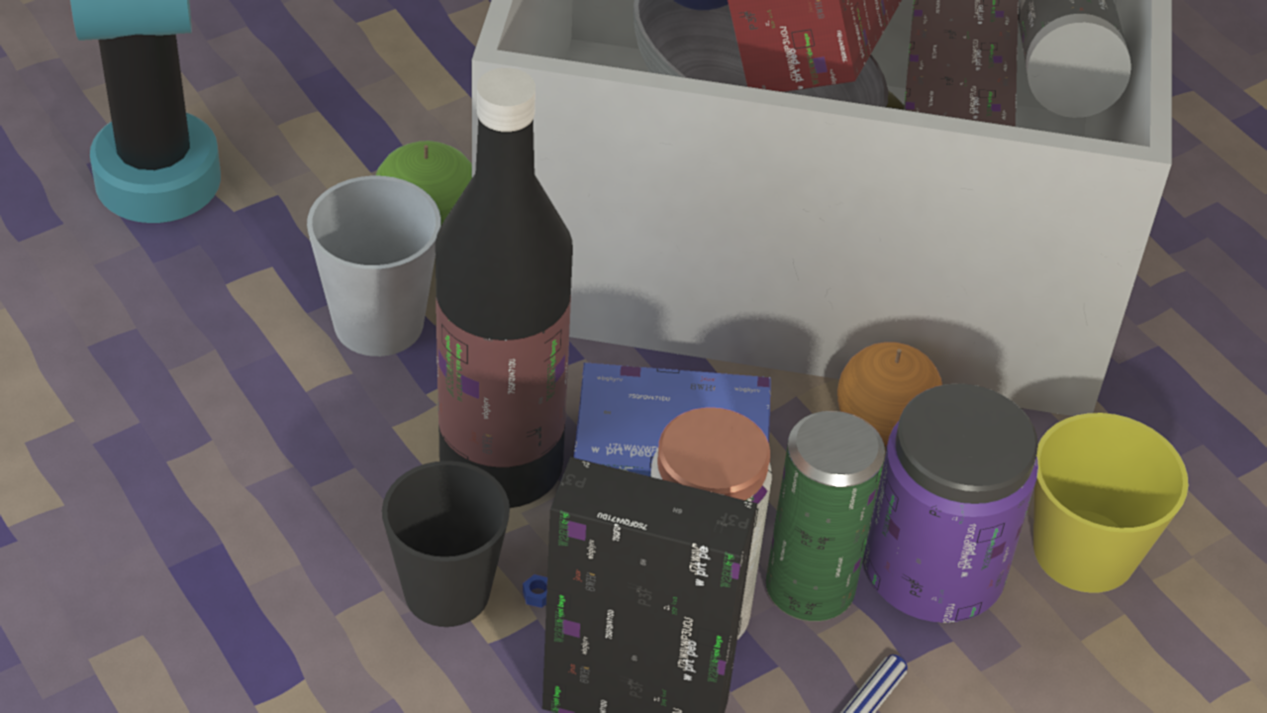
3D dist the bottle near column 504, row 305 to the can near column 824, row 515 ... 0.2 meters.
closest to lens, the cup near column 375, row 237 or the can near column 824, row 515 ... The can.
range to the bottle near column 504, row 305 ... 1.2 meters.
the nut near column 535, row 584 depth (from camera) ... 1.3 meters.
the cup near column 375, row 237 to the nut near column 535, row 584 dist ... 0.3 meters.
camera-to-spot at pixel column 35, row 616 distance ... 1.3 meters.
